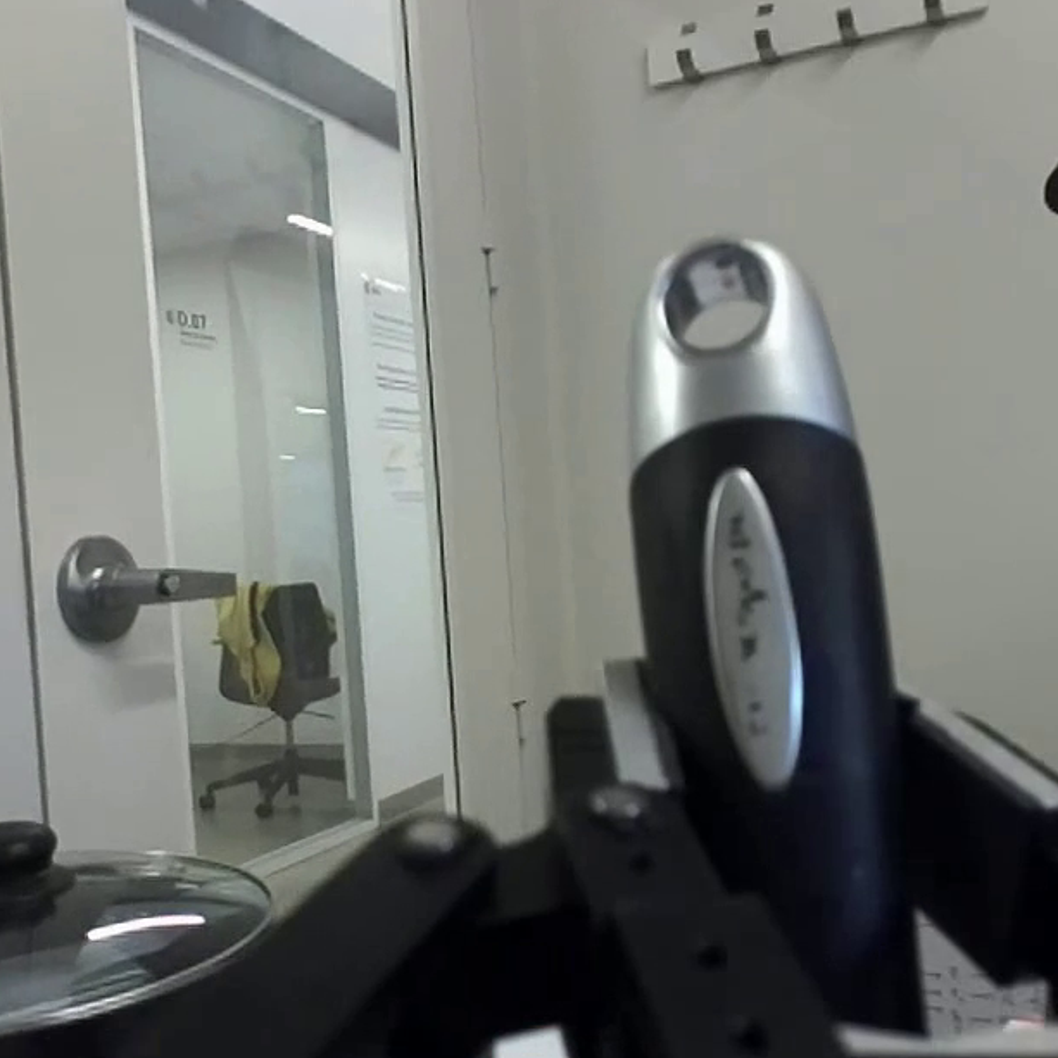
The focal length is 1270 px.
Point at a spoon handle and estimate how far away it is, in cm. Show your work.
Position in the image: (762, 620)
Edge pixels: (646, 657), (886, 626)
Apparent size = sqrt((886 - 646)^2 + (657 - 626)^2) = 242 px
Physical size: about 2.8 cm
Distance = focal length * physical size / apparent size = 1270 * 2.8 / 242 = 14.7 cm
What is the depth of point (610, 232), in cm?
191.5
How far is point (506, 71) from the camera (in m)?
1.943
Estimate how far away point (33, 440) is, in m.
1.085
